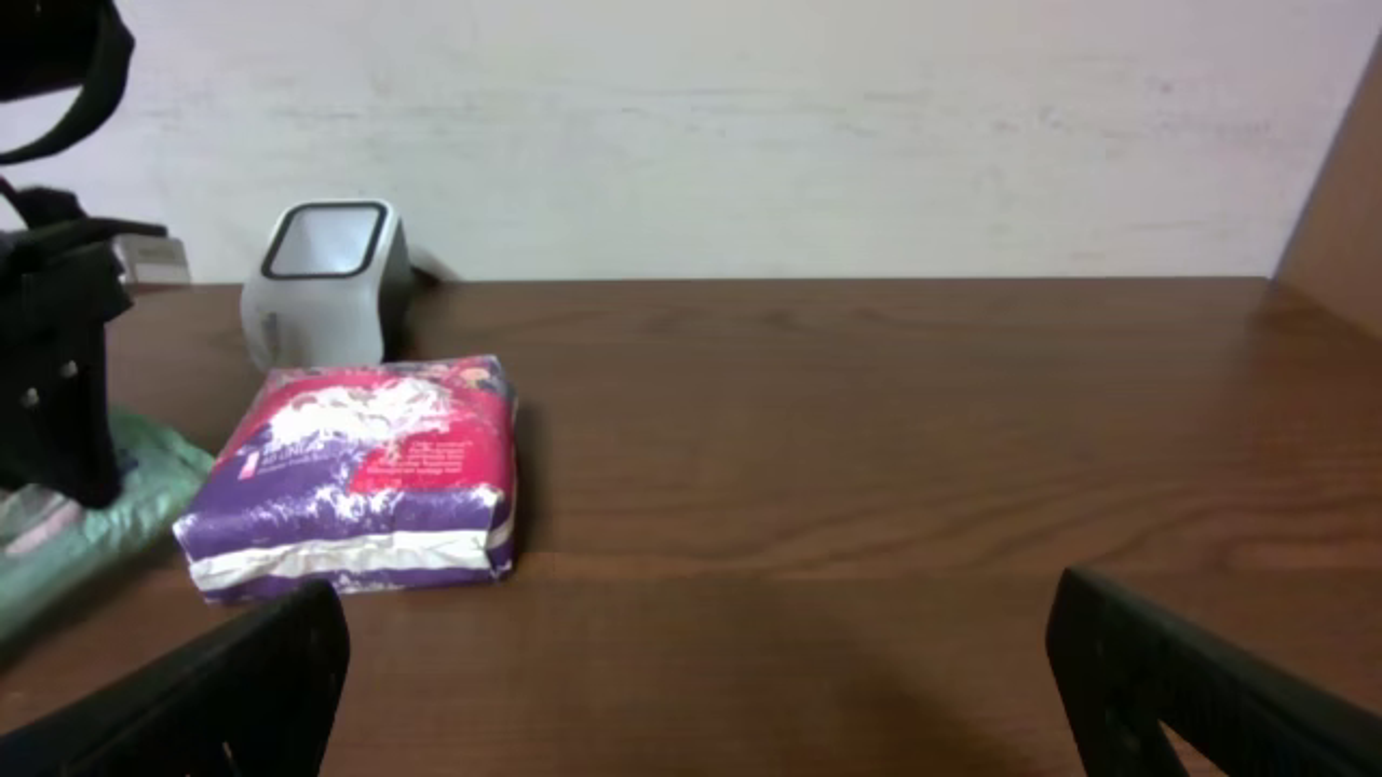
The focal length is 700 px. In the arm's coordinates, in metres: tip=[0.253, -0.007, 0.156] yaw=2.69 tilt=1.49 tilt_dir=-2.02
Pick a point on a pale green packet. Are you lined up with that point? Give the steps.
Pale green packet: pixel (65, 540)
Spot straight below the gripper: below the picture
Offset right in the picture ≈ -0.273 m
Offset up in the picture ≈ 0.161 m
Picture right, in the arm's axes = (cos(yaw), sin(yaw)) = (cos(2.69), sin(2.69)) = (-0.900, 0.436)
Picture up, in the arm's axes = (-sin(yaw), cos(yaw)) = (-0.436, -0.900)
Move = offset right × picture right + offset up × picture up = -0.273 × (-0.900, 0.436) + 0.161 × (-0.436, -0.900) = (0.176, -0.264) m
Goal = tip + move = (0.253, -0.007) + (0.176, -0.264) = (0.429, -0.271) m
Distance to move = √(0.176² + (-0.264)²) = 0.317 m
Lined up (within 0.02 m)? 0.317 ≥ 0.02, so no
